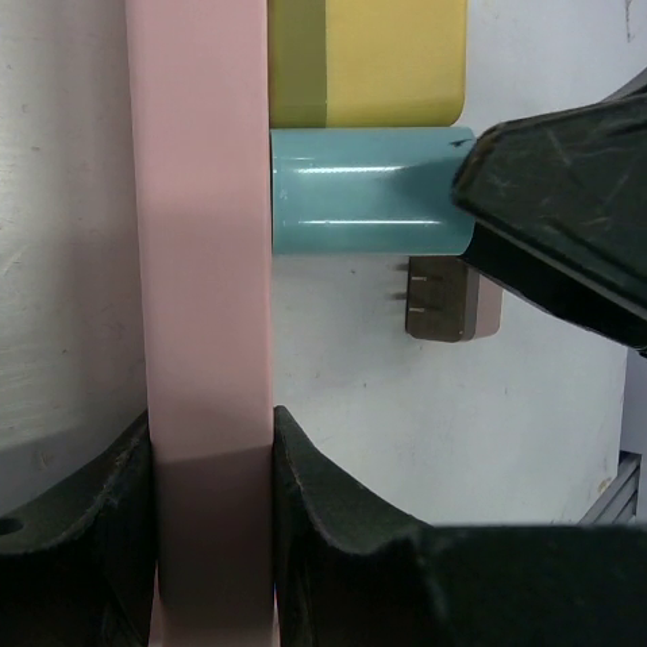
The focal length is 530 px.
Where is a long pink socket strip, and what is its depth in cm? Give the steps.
Pixel: (199, 50)
Edge pixels: (145, 324), (270, 321)
Size in pixels = √((270 − 145)² + (324 − 321)²) = 125 px
Physical size ≈ 2.5 cm
Depth = focal length × physical size / size in pixels = 530 × 2.5 / 125 = 10.6 cm
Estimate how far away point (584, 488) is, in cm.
47.2
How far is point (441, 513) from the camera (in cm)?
28.1
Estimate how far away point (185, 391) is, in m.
0.11
